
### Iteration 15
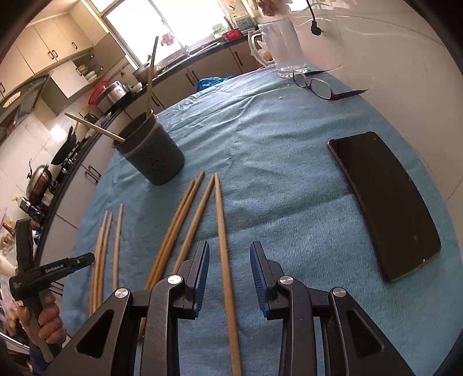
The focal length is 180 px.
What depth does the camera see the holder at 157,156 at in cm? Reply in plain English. Roughly 23.7 centimeters from the viewpoint.
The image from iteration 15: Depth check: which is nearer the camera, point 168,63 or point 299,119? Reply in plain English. That would be point 299,119.
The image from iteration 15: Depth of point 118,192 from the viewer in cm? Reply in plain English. Around 34.0 centimeters.

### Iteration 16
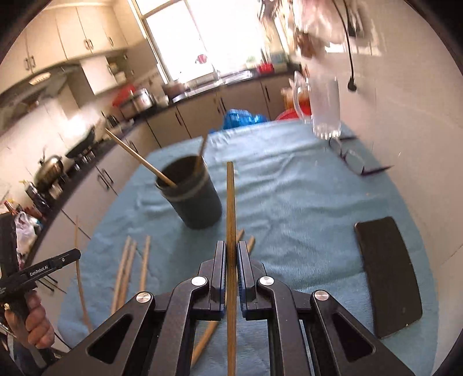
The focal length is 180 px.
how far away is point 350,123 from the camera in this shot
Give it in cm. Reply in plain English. Depth: 56.5 centimeters.
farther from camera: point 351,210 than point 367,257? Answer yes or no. yes
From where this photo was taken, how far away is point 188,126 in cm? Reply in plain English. 147.5 centimeters or so.
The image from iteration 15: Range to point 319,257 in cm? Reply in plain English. 12.5 centimeters from the camera.

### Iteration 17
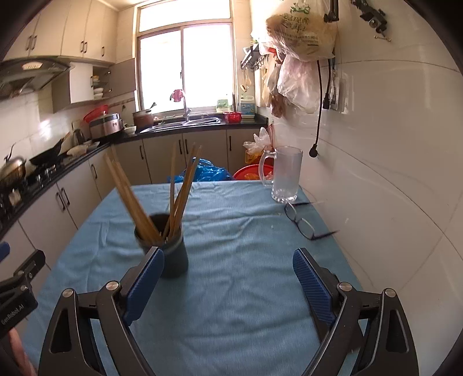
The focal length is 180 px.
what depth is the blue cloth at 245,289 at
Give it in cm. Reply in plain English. 27.7 centimeters.
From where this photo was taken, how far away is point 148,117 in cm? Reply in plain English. The depth is 159.1 centimeters.
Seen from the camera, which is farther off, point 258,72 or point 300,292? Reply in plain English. Point 258,72, it's more distant.
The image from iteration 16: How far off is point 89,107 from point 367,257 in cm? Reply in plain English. My estimate is 221.7 centimeters.
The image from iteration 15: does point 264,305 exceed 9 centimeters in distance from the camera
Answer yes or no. no
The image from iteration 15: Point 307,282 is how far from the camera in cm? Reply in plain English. Estimated at 11.9 centimeters.
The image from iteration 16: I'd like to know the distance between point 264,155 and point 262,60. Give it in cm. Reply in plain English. Estimated: 165.7 centimeters.
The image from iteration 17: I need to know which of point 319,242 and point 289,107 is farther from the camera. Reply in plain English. Point 289,107 is the farther one.
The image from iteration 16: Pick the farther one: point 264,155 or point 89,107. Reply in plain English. Point 89,107, I'd say.
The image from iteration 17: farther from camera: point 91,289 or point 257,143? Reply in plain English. Point 257,143, I'd say.
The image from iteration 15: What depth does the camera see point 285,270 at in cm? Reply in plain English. Around 13.2 centimeters.
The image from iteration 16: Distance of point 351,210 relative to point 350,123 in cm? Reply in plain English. 57.5 centimeters
